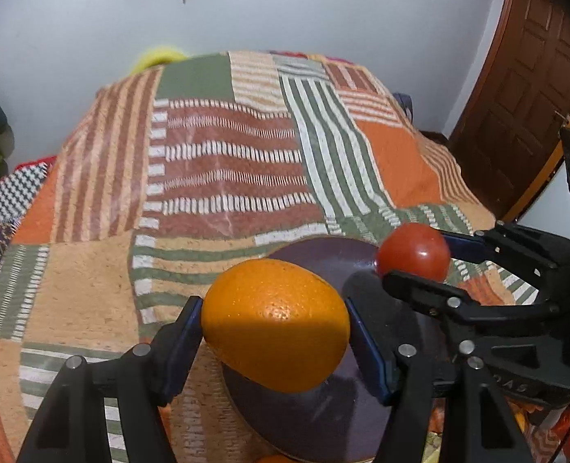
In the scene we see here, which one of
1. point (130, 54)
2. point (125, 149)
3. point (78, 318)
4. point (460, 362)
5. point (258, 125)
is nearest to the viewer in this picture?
point (460, 362)

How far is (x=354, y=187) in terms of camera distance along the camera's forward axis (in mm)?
311

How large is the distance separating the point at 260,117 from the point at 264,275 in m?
0.29

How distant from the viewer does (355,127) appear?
1.165ft

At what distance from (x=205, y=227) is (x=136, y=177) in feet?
0.35

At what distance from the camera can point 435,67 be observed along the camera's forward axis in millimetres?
1199

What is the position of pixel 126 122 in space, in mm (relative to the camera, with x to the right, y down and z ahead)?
(-200, -140, 250)

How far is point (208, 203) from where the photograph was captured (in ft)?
0.82

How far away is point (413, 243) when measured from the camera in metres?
0.13

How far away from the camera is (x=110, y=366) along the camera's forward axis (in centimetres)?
5.7

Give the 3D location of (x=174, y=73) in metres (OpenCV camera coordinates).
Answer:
(-0.162, -0.237, 0.294)

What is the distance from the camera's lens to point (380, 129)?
37.0 cm

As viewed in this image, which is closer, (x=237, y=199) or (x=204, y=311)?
(x=204, y=311)

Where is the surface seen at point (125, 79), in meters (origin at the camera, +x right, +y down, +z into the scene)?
(-0.247, -0.242, 0.281)

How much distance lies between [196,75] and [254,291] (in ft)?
1.17

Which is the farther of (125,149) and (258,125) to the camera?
(258,125)

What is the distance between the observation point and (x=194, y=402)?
5.58 inches

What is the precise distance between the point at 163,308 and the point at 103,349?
2.70 inches

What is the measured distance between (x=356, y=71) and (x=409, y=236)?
490mm

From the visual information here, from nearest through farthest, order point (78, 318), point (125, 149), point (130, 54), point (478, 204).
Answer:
point (78, 318) → point (125, 149) → point (478, 204) → point (130, 54)

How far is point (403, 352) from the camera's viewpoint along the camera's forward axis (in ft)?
0.23

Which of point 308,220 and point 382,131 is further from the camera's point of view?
point 382,131

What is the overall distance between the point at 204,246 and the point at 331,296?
0.537 feet
